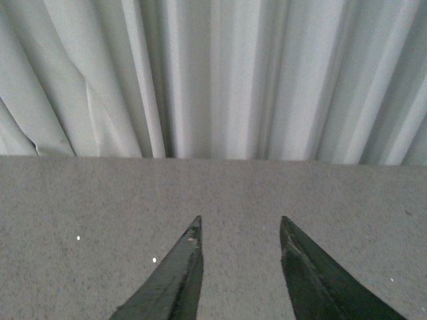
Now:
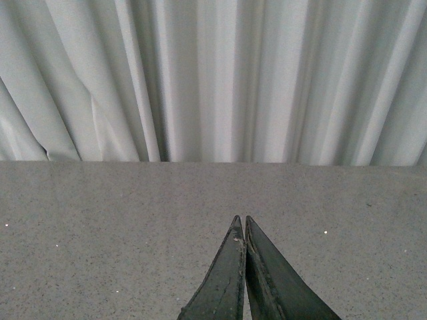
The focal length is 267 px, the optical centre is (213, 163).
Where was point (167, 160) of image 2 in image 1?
[174, 156]
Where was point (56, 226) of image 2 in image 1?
[46, 237]
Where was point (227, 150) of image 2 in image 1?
[241, 147]
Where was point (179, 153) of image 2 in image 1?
[187, 148]
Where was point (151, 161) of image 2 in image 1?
[155, 157]
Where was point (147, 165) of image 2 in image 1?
[150, 162]
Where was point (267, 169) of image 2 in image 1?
[286, 168]
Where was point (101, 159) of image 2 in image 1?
[98, 154]
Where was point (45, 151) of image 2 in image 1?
[34, 145]
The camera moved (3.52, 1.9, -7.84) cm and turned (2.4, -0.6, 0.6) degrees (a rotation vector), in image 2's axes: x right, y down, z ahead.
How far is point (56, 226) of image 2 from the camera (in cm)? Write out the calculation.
Match in image 1: (46, 237)
Lens distortion: small
With the camera's turn undone = (46, 237) rotated by (-2.4, 0.6, -0.6) degrees = (49, 250)
Parallax in y = 250 − 226 = 24 px
Pixels from centre = 250 − 163 = 87 px
Depth = (focal length × move down − pixels from centre × move ahead) ÷ parallax = (267 × 1.9 − 87 × (-7.84)) ÷ 24 = (507.3 − (-682.08)) ÷ 24 = 1189.38 ÷ 24 = 49.6 cm
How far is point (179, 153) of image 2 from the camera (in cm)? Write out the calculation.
Match in image 1: (187, 148)
Lens distortion: small
With the camera's turn undone = (187, 148) rotated by (-2.4, 0.6, -0.6) degrees = (190, 159)
Parallax in x = 190 − 179 = 11 px
Pixels from centre = 190 − 213 = -23 px
Depth = (focal length × move right − pixels from centre × move ahead) ÷ parallax = (267 × 3.52 − (-23) × (-7.84)) ÷ 11 = (939.84 − 180.32) ÷ 11 = 759.52 ÷ 11 = 69.0 cm
